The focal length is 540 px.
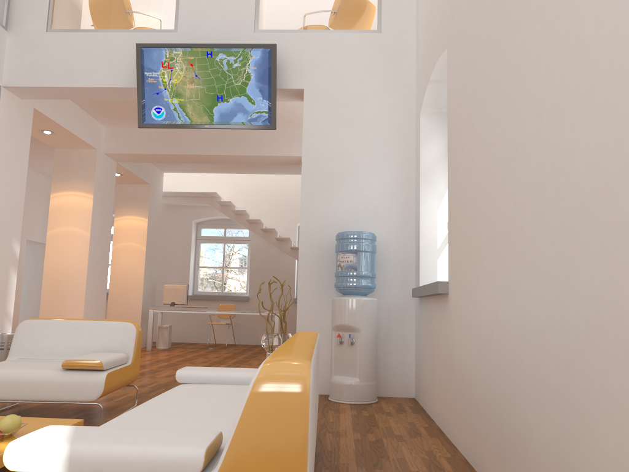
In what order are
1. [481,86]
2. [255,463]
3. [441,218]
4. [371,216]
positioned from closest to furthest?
[255,463], [481,86], [441,218], [371,216]

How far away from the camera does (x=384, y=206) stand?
530cm

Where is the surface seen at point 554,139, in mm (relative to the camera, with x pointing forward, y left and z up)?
(1827, -807, 322)

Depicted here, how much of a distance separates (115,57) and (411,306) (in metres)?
3.93

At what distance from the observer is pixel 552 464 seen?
5.88 ft

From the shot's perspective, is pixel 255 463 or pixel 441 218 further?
pixel 441 218

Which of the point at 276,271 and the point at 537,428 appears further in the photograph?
the point at 276,271

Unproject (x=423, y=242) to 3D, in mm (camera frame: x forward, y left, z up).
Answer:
(4937, -988, -58)

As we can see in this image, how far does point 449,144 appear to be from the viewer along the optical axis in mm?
3635

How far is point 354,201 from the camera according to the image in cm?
532

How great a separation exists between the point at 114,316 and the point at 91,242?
97.6 inches

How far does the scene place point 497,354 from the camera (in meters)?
2.43

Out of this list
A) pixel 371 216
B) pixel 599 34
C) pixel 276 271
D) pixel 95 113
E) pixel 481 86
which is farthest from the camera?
pixel 276 271

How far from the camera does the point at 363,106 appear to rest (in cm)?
545

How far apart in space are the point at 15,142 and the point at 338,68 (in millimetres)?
3581

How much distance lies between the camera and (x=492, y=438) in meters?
2.48

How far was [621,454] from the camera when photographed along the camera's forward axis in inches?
53.4

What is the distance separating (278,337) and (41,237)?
26.7 ft

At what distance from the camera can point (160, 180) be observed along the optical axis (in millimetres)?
10623

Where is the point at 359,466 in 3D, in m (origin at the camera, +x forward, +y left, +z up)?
(2.78, -0.23, -1.18)

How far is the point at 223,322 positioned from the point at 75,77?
6.46m

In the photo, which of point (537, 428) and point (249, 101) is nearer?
point (537, 428)

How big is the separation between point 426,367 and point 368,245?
1.15 m
